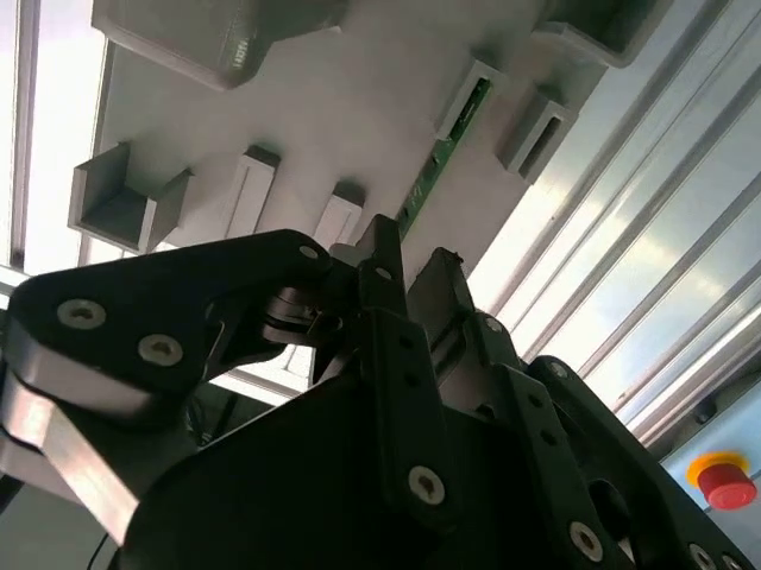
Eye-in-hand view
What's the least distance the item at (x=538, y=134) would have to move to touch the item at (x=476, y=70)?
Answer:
2.1 cm
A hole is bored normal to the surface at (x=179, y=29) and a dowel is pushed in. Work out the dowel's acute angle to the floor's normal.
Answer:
2 deg
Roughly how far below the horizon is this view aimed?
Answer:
58 deg
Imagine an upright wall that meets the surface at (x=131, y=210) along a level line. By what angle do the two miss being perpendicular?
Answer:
81 deg
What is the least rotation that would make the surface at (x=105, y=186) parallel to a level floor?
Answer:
87 deg
